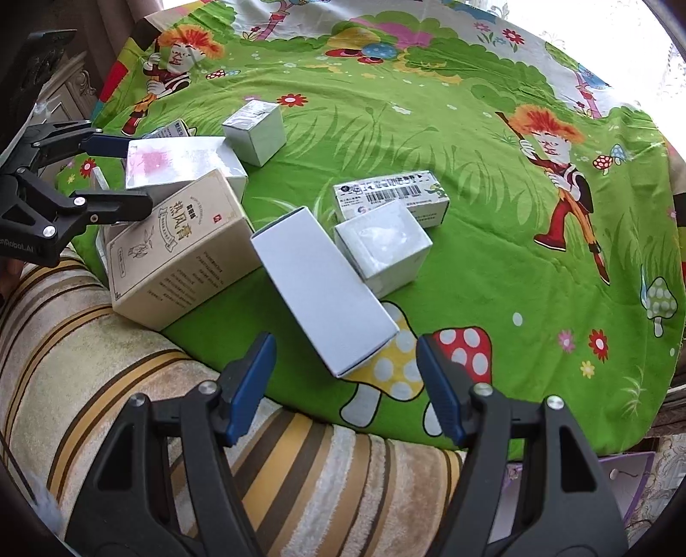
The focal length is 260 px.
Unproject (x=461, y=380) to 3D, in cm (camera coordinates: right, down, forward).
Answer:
(4.0, 4.0, 8.0)

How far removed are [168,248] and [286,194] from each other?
10.3 cm

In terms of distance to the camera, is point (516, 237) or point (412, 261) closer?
point (412, 261)

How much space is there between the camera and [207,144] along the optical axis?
0.172 metres

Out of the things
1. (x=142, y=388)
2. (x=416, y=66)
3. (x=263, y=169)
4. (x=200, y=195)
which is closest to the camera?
(x=142, y=388)

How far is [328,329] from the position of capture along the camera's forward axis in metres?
0.112

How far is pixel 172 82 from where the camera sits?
0.931 ft

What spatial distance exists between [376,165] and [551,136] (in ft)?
0.903

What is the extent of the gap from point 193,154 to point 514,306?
0.256 m

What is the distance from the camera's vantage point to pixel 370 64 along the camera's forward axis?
31.4 cm

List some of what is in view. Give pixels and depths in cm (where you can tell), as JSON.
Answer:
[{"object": "striped cushion", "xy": [86, 386]}, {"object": "long white box", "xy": [322, 287], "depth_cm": 12.0}, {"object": "barcode box", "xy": [390, 197]}]

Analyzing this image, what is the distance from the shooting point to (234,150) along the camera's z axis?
7.85 inches

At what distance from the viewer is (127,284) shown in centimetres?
10.7

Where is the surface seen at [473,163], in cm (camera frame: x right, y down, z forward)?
(12.1, -9.8, 21.9)

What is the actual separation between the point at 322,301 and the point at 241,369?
47 millimetres

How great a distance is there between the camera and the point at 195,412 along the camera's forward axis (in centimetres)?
6.0

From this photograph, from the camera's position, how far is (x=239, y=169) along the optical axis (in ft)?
0.554

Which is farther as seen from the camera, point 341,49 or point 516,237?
point 341,49
